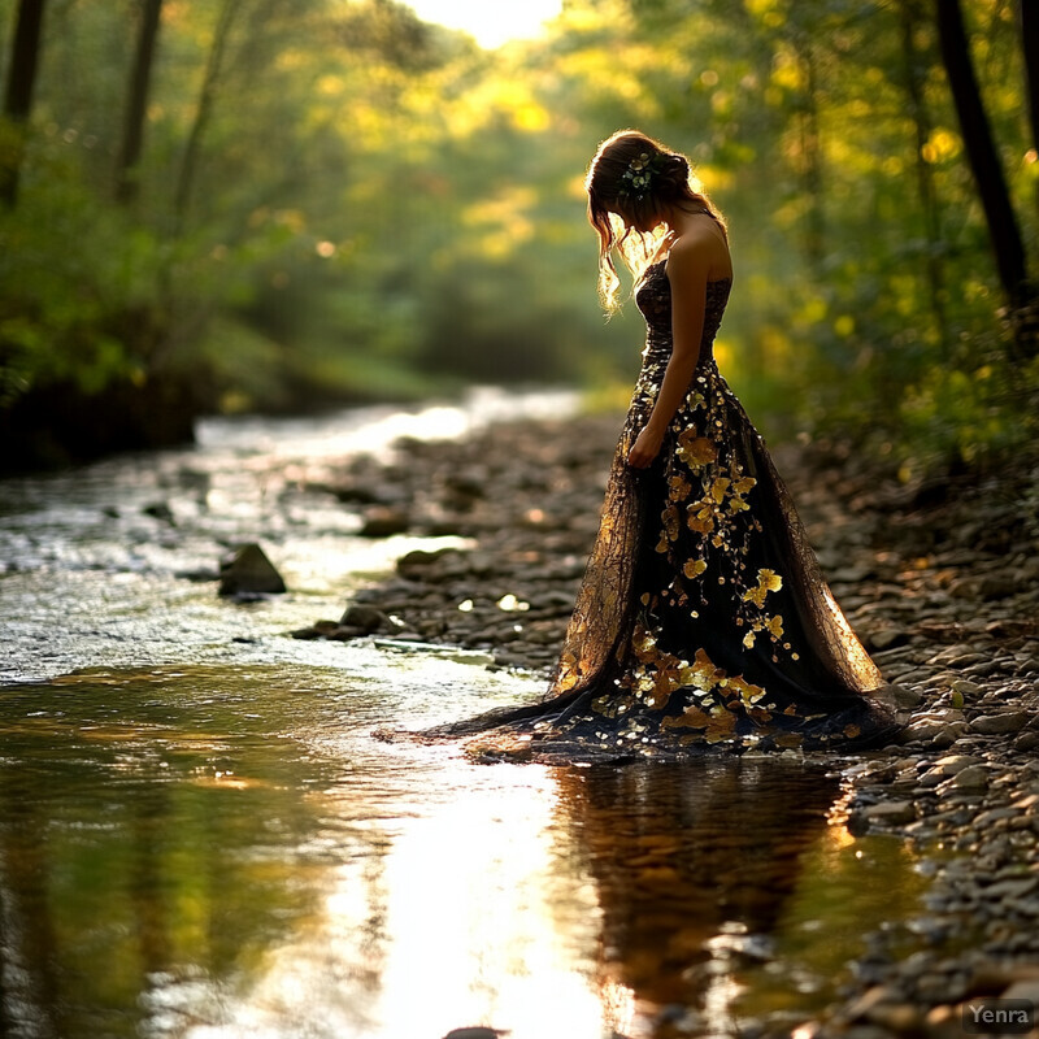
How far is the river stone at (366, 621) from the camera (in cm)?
827.3
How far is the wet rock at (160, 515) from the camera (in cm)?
1310.2
